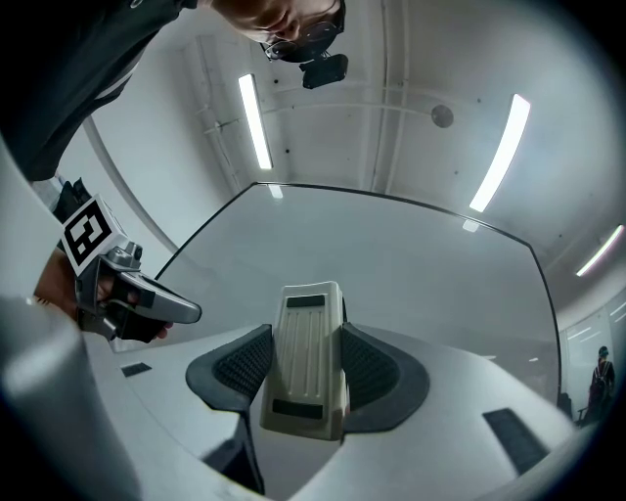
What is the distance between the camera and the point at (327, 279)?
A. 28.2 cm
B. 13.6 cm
A
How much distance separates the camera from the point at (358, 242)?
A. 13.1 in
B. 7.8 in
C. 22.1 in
A
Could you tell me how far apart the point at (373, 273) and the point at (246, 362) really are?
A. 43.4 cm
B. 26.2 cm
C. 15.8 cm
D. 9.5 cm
B
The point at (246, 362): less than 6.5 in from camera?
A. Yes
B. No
A
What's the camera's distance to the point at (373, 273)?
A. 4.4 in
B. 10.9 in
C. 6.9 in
B
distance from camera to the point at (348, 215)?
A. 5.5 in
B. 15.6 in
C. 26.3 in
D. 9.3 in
B
